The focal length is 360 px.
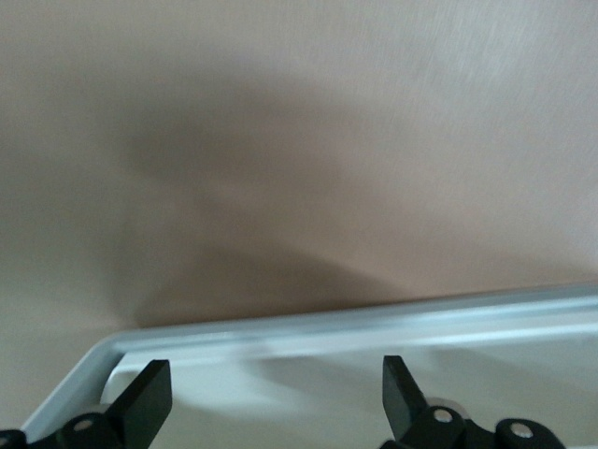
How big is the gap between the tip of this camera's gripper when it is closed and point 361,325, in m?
0.04

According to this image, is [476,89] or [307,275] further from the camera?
[307,275]

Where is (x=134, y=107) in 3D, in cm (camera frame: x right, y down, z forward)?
(-7.3, -5.3, 15.7)

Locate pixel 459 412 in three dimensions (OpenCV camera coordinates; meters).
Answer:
(0.046, 0.053, 0.104)

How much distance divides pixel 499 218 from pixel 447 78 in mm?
67

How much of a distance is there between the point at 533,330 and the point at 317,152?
0.12 meters

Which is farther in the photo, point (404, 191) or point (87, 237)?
point (87, 237)

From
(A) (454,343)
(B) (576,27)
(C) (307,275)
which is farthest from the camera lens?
(C) (307,275)

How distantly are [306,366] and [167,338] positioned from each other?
74 millimetres

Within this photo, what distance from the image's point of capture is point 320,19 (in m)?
0.14

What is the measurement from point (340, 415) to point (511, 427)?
0.353 ft

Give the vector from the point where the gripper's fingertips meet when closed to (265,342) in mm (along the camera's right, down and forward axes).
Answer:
(-7, -6, 13)

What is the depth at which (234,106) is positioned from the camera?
0.15m

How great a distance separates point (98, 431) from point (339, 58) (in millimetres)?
149

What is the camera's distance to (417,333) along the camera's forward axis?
16.8 cm

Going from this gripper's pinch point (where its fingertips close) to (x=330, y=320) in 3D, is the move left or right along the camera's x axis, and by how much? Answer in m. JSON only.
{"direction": "right", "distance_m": 0.024}

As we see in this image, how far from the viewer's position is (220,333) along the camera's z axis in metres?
0.18

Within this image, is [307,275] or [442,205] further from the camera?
[307,275]

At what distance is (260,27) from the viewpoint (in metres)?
0.14

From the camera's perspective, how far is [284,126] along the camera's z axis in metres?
0.15

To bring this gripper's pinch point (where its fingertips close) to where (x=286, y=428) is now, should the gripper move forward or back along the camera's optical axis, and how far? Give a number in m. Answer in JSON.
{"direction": "forward", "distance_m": 0.031}

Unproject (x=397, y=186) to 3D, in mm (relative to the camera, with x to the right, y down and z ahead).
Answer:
(43, -19, 162)

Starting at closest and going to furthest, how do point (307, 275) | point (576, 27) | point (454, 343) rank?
1. point (576, 27)
2. point (454, 343)
3. point (307, 275)

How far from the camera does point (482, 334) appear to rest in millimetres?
161

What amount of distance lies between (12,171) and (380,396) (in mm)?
212

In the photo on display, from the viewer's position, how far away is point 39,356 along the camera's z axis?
0.23m

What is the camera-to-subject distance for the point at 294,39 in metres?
0.14
